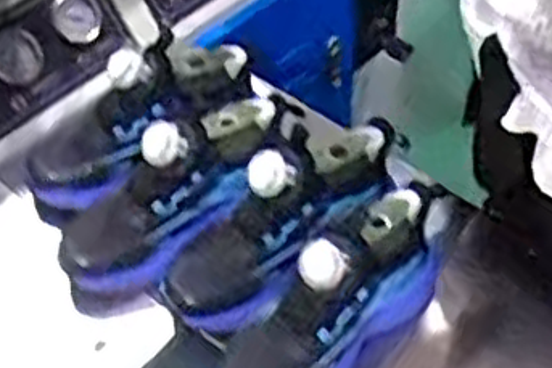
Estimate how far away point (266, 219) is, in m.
0.688
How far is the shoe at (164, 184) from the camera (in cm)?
76.0
